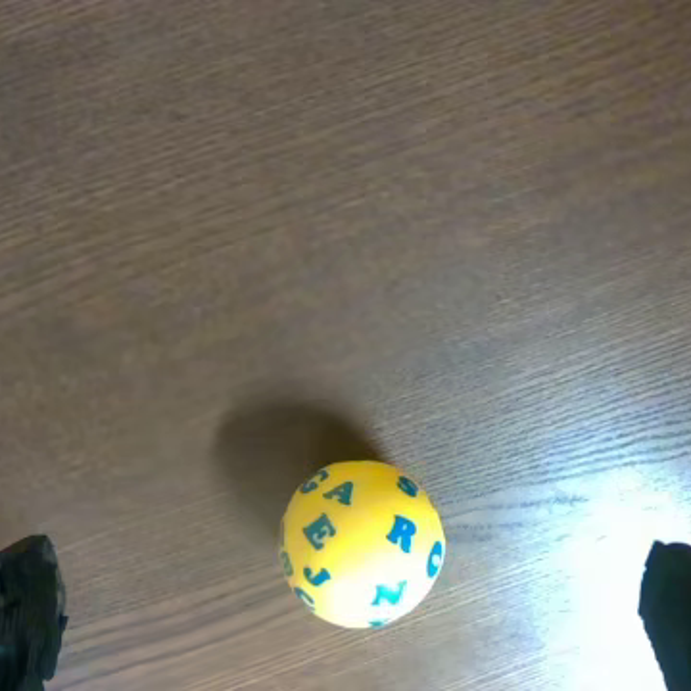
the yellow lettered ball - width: 63mm.
